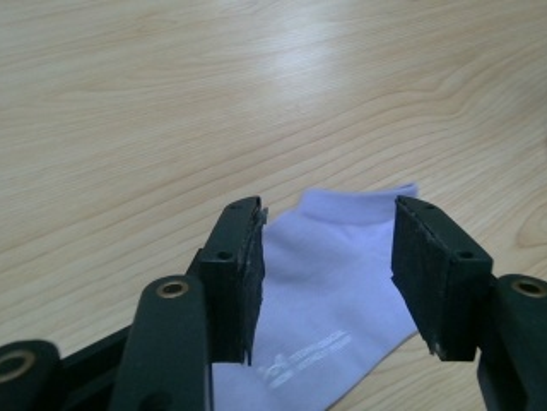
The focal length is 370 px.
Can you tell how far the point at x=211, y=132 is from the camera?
approximately 236 mm
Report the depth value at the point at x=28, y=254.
approximately 188 mm
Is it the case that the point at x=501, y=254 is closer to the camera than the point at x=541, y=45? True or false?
true
